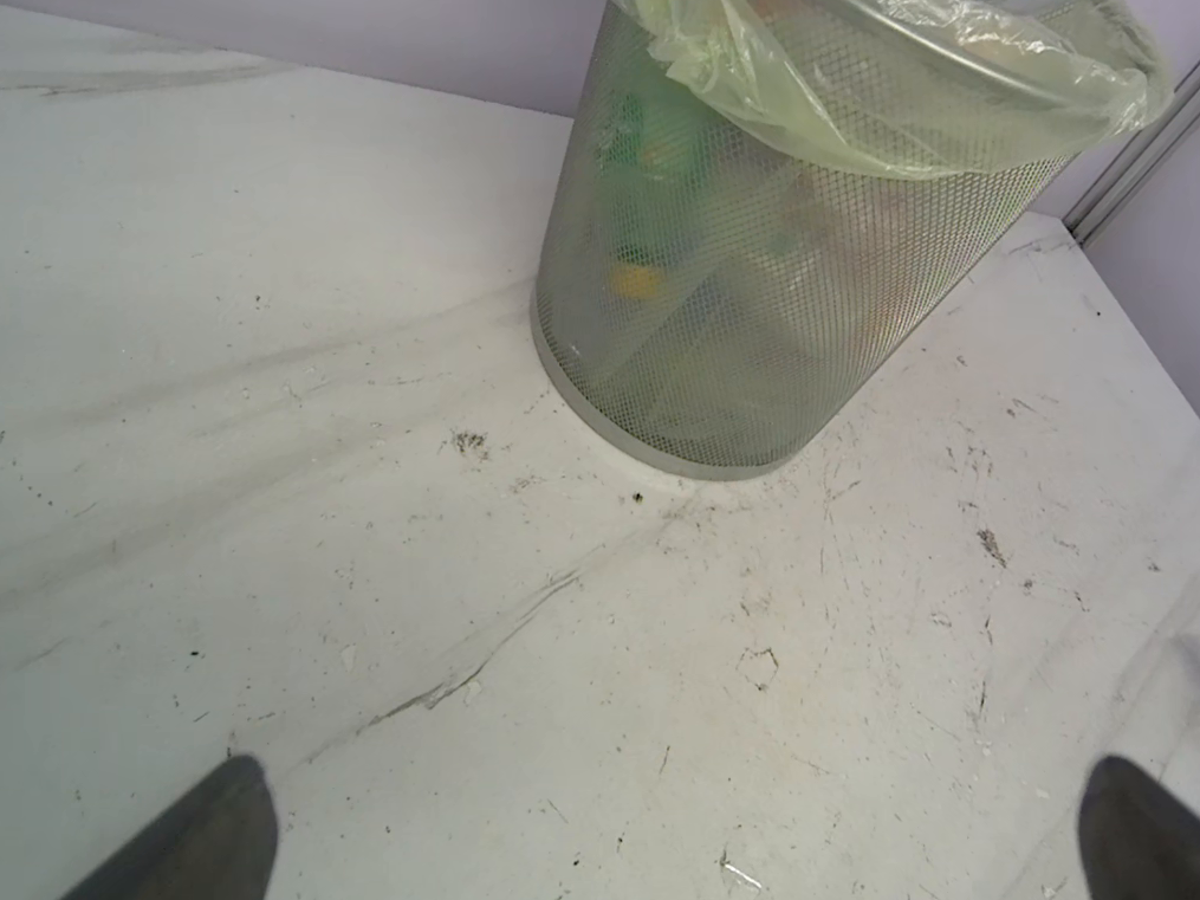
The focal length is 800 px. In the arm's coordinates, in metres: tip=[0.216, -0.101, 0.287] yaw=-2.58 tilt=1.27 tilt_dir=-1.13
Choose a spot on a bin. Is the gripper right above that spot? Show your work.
Bin: pixel (740, 271)
Where the gripper would land: below the picture
Offset right in the picture ≈ 0.078 m
Offset up in the picture ≈ 0.257 m
Picture right, in the arm's axes = (cos(yaw), sin(yaw)) = (cos(-2.58), sin(-2.58)) = (-0.846, -0.533)
Picture up, in the arm's axes = (-sin(yaw), cos(yaw)) = (0.533, -0.846)
Move = offset right · picture right + offset up · picture up = 0.078 · (-0.846, -0.533) + 0.257 · (0.533, -0.846) = (0.071, -0.259) m
Goal = tip + move = (0.216, -0.101) + (0.071, -0.259) = (0.287, -0.360) m
Length of the move = √(0.071² + (-0.259)²) = 0.269 m
Lined up (within 0.02 m)? 0.269 ≥ 0.02, so no
